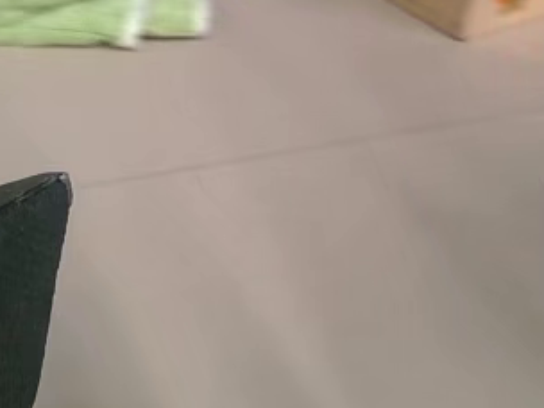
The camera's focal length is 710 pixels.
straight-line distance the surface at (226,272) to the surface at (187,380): 2.1 inches
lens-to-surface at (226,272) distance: 11.2 inches
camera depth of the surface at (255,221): 12.3 inches
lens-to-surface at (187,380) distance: 9.6 inches
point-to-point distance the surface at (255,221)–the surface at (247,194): 0.7 inches
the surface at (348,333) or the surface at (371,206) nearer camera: the surface at (348,333)
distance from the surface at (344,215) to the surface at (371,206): 0.6 inches
